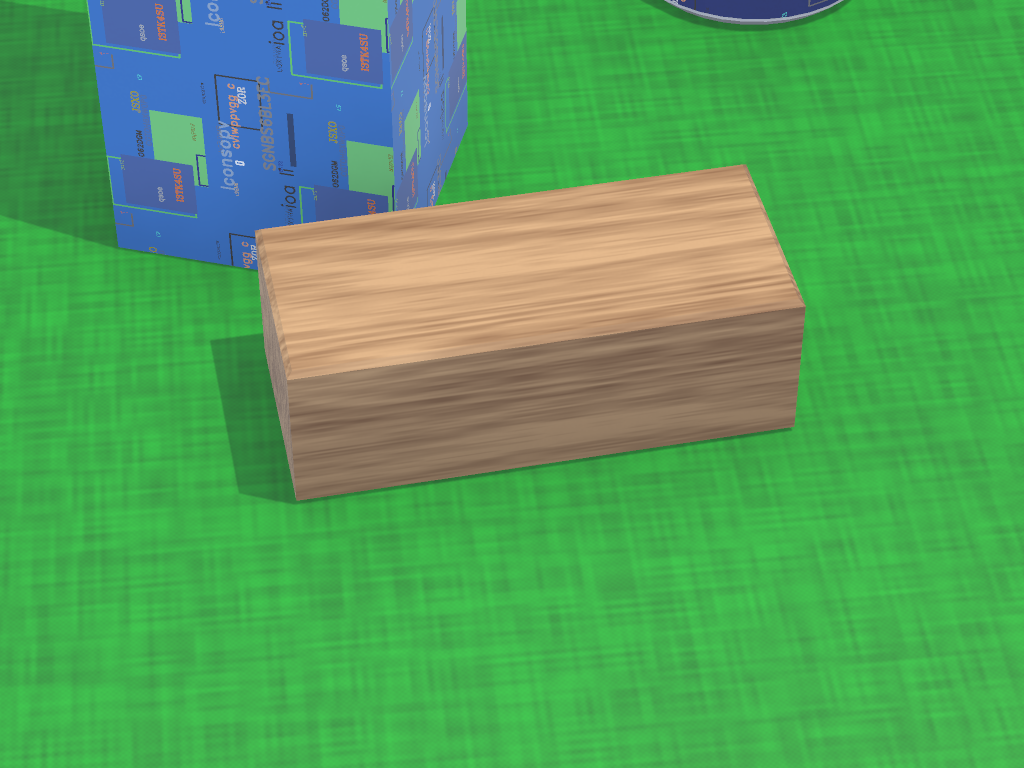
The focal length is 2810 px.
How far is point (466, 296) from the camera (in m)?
0.658
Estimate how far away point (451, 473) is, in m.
0.671
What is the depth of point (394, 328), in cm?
65.0
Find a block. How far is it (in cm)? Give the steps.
Pixel: (528, 330)
Opposite edges: (268, 366), (797, 287)
Size in the image = √((797 − 268)² + (366 − 287)²) = 535 px
Actual size ≈ 12.8 cm
Depth = focal length × actual size / size in the image = 2810 × 12.8 / 535 = 67.2 cm
